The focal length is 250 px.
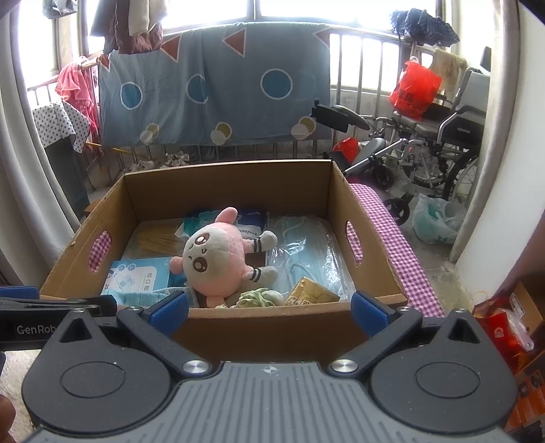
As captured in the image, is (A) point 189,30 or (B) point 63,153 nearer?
(B) point 63,153

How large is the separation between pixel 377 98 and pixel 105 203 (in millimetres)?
1748

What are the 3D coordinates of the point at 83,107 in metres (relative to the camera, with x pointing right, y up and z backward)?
(-1.470, 0.985, -1.416)

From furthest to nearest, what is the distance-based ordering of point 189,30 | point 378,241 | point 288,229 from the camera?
1. point 189,30
2. point 288,229
3. point 378,241

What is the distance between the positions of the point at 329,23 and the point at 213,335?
1.899 meters

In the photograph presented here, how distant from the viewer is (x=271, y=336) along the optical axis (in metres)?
0.200

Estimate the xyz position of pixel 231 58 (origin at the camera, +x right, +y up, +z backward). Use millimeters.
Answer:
(-251, 1097, -1328)

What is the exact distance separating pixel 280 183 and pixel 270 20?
163.5 cm

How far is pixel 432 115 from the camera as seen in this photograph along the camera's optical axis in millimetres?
1086

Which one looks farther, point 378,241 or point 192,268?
point 192,268

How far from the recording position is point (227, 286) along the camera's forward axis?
0.292 meters

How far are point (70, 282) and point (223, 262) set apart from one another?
201 mm

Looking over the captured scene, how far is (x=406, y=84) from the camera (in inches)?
39.35

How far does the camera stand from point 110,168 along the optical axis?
1.707 m

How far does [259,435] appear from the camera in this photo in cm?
3.7

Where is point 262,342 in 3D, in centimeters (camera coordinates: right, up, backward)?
(-0.7, -9.5, -20.7)

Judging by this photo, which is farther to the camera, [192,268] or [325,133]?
[325,133]

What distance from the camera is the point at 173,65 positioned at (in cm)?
134.0

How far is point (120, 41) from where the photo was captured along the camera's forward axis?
2.737 feet

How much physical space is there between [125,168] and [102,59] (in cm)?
94.2

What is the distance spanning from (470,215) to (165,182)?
1.071m

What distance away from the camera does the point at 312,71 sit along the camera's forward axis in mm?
1367

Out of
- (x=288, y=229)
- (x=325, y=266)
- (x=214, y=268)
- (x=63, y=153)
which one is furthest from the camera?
(x=63, y=153)
